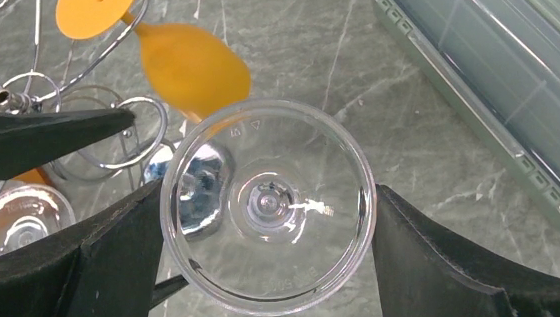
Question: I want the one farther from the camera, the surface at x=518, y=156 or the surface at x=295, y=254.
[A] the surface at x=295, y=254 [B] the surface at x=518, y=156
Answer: B

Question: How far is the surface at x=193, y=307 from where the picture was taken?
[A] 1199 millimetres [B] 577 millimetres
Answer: B

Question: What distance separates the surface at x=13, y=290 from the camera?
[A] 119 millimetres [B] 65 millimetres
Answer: B

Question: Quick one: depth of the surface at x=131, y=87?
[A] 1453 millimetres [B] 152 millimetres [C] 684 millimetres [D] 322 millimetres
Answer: C

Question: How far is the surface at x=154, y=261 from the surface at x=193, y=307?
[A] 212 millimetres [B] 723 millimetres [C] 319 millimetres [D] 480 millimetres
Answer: D

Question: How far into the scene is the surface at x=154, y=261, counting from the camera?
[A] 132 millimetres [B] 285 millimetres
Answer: A

